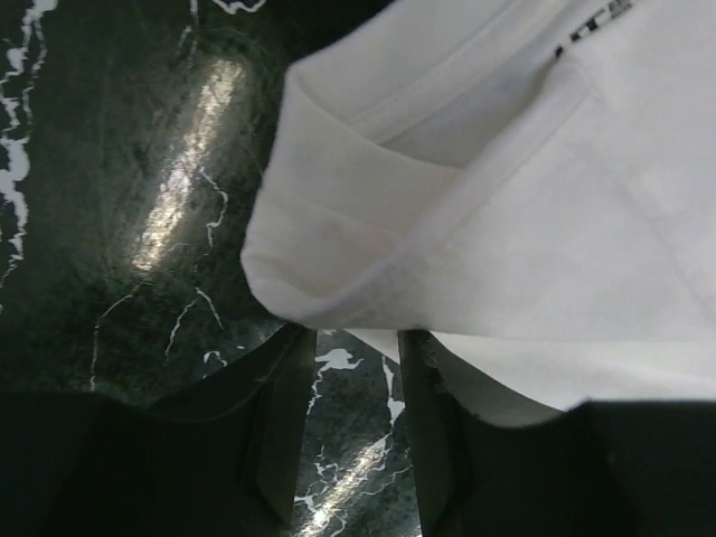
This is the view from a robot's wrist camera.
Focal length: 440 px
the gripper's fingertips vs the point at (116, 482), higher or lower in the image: higher
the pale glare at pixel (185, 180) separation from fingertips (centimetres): 7.1
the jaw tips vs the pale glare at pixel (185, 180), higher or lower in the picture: lower
